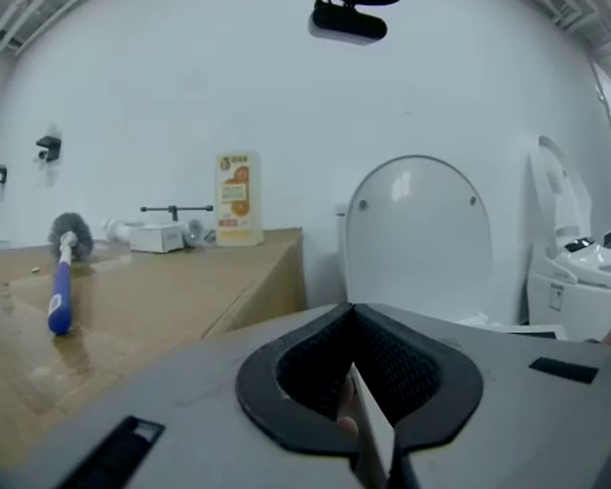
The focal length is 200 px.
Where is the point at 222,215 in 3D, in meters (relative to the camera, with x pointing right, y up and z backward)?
(-0.184, 0.059, -0.441)

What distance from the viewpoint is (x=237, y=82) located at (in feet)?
1.820

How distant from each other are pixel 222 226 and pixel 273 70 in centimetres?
55.7

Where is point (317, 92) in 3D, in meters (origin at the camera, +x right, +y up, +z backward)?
(0.021, 0.494, -0.547)

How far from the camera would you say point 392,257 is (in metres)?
0.397

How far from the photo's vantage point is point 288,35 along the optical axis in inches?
19.98

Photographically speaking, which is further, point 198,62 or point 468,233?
point 198,62

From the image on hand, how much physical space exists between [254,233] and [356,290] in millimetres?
248

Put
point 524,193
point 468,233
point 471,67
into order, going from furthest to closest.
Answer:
point 524,193, point 471,67, point 468,233

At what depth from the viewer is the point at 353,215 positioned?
385mm

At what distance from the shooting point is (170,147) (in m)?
0.609

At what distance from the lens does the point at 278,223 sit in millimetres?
630

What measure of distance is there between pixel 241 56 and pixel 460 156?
35.43 inches

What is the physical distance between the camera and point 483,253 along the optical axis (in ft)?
1.212

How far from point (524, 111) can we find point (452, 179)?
0.842m

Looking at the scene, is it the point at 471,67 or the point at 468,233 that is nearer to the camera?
the point at 468,233

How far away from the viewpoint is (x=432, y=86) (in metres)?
0.506

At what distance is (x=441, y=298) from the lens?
0.401 metres

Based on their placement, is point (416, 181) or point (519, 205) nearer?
point (416, 181)

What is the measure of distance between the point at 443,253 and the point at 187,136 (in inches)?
33.05

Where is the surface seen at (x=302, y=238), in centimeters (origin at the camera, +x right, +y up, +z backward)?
(-0.9, 1.8, -61.8)

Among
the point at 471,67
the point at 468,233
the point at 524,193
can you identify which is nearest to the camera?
the point at 468,233

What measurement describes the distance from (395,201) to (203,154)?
0.607 metres
